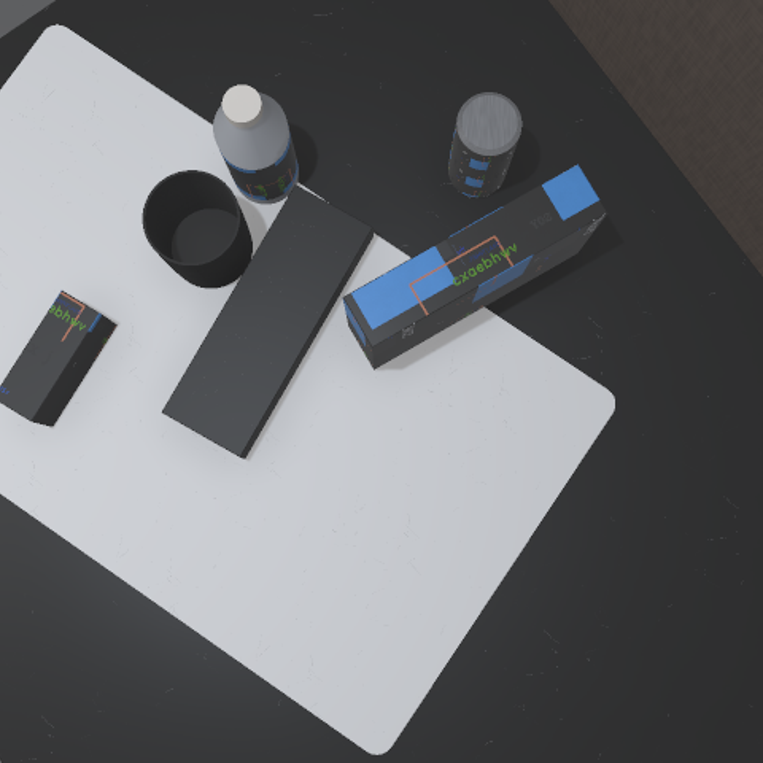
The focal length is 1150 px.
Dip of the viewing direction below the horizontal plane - 84 degrees
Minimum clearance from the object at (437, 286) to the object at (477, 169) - 0.041 m
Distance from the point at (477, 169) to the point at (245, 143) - 0.197 m
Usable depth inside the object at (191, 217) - 0.107 m
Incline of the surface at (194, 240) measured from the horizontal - 0 degrees
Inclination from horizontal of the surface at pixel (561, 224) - 1 degree
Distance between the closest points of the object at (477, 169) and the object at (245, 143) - 0.137 m
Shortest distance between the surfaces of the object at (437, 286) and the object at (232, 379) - 0.021 m
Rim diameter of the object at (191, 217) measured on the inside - 0.076 m
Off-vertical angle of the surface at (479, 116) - 90 degrees
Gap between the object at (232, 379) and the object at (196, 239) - 0.006 m
